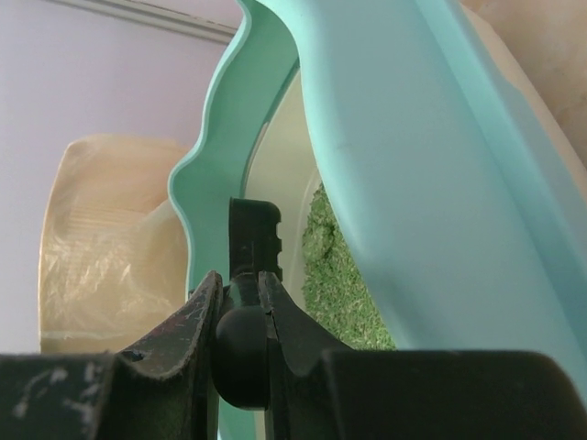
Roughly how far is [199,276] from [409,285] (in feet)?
0.941

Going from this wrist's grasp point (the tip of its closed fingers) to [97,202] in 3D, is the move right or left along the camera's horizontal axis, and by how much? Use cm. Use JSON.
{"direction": "left", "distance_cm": 19.1}

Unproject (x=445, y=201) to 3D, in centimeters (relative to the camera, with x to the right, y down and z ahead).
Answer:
(5.5, -0.7, 15.0)

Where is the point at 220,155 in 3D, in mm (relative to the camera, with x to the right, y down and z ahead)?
(-78, -68, 416)

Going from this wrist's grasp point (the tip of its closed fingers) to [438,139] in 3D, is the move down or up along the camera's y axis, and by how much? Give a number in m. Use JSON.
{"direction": "up", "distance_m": 0.053}

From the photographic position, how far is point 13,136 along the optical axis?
0.695 metres

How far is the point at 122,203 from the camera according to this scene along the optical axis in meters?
0.415

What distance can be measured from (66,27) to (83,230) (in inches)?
21.66

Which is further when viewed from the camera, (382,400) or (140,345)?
(140,345)

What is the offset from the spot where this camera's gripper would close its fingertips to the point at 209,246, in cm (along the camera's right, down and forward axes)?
(-7.0, 0.6, 26.3)

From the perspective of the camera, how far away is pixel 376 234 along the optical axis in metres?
0.142

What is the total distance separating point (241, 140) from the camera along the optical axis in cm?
41.7

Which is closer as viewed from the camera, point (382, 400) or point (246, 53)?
point (382, 400)

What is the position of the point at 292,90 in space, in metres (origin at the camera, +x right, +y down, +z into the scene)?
(-0.002, -0.125, 0.384)

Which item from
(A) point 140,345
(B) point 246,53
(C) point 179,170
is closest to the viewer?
(A) point 140,345

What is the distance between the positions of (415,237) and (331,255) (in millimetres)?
295

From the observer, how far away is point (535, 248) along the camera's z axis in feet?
0.482

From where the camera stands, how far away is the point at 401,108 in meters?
0.168

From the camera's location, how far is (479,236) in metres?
0.146

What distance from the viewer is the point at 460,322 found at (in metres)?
0.131

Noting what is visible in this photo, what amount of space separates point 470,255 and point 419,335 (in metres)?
0.034

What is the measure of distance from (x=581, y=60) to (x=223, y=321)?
0.835 ft

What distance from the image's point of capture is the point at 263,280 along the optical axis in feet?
0.429

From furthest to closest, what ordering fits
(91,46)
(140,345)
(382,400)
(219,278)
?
(91,46), (219,278), (140,345), (382,400)

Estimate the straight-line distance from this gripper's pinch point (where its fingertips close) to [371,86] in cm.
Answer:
9.7

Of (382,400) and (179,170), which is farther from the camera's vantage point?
(179,170)
